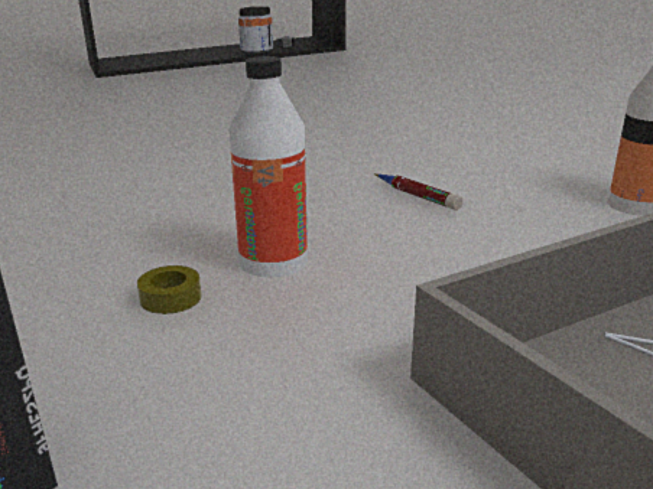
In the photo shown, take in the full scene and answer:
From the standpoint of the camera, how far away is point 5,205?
31.33 inches

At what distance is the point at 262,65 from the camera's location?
0.56 metres

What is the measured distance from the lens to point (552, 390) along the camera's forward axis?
361 mm

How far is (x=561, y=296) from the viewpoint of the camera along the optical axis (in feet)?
1.70

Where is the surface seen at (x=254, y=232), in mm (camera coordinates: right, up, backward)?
(-65, 10, -603)

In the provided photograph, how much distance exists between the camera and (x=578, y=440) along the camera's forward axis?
35.3 centimetres

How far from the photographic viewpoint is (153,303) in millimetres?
557

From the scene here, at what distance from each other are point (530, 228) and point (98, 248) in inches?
17.43

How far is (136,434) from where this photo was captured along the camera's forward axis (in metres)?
0.42

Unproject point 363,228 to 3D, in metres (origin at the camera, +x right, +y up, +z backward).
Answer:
(0.037, 0.016, -0.717)

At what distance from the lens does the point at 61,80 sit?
4.874ft

